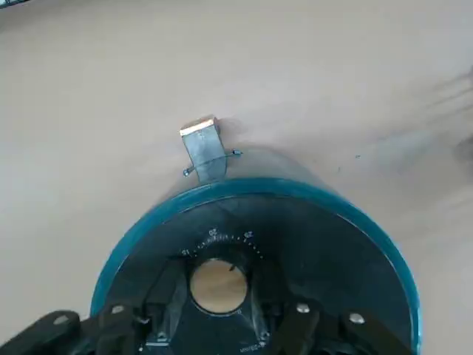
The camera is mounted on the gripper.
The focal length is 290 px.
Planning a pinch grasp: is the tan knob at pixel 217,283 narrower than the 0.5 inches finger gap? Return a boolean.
False
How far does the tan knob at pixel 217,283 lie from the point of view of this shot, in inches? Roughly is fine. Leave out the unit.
6
